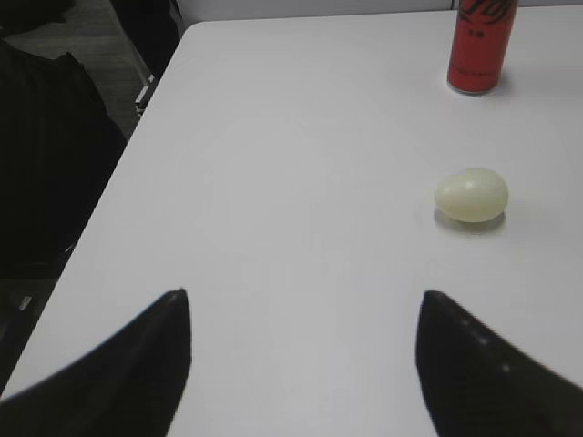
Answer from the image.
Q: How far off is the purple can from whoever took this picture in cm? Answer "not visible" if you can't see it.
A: not visible
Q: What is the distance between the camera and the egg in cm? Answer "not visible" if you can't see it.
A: 35.0 cm
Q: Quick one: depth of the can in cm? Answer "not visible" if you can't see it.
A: 44.1 cm
